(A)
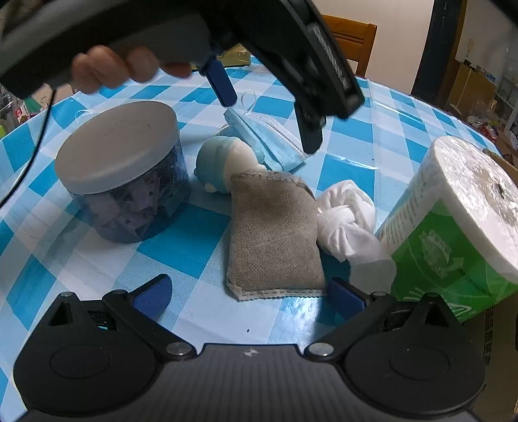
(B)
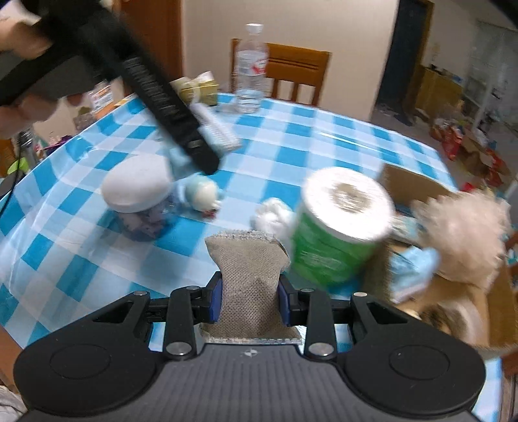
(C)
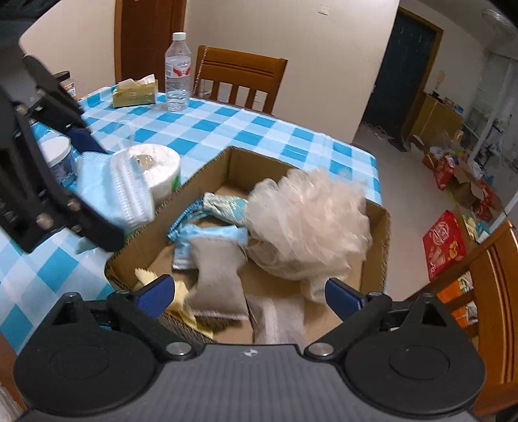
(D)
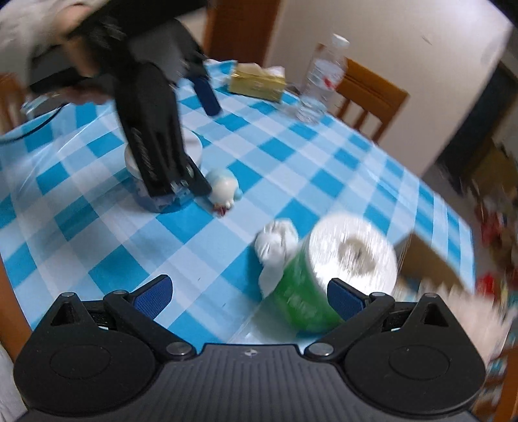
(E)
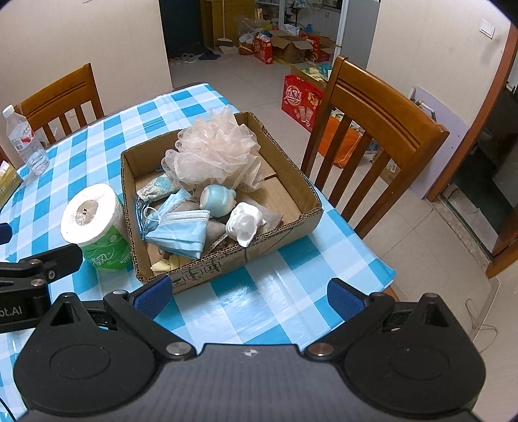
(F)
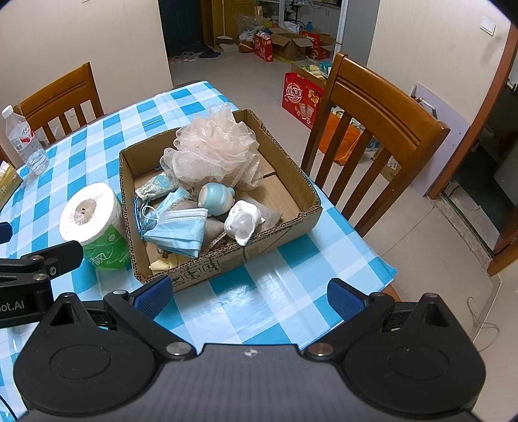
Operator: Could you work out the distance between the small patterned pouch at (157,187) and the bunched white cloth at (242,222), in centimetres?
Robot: ~17.2 cm
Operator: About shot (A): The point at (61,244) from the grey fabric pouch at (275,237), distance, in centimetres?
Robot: ~18.3 cm
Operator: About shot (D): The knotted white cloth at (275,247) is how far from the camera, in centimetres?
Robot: ~26.5 cm
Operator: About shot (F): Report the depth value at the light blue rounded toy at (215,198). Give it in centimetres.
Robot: ~31.7 cm
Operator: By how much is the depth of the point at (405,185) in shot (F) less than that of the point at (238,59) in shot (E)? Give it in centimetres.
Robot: 215.9 cm
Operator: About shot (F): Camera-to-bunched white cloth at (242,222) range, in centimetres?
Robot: ~27.7 cm
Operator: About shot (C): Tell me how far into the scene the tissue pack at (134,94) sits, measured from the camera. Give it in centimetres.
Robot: ~56.3 cm
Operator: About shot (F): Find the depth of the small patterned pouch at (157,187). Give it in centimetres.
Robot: ~36.3 cm
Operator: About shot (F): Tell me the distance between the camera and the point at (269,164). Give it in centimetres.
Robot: ~41.4 cm
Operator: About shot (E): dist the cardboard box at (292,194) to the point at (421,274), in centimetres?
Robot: ~116.7 cm
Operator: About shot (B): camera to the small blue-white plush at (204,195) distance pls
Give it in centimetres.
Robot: ~29.9 cm
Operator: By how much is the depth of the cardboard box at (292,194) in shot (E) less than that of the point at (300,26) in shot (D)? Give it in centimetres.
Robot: 113.2 cm
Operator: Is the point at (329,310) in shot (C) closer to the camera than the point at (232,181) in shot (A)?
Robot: No
